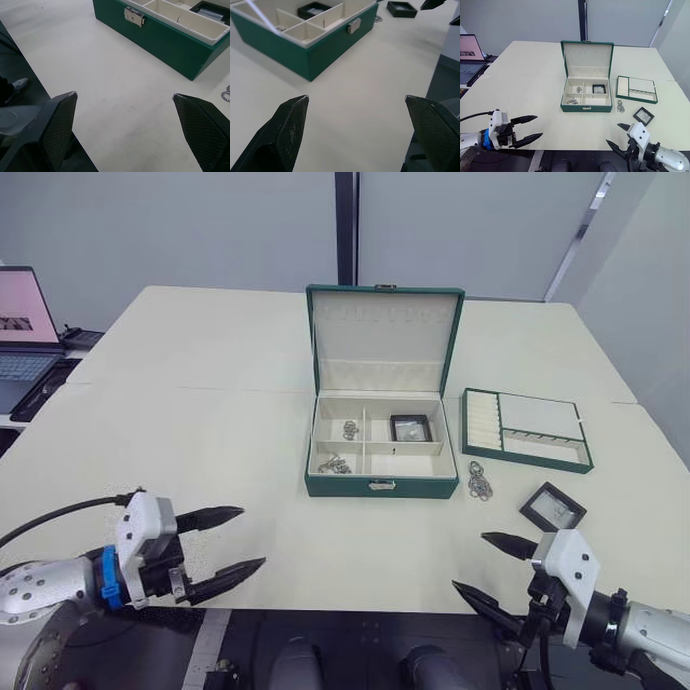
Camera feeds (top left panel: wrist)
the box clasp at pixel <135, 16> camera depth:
203 mm
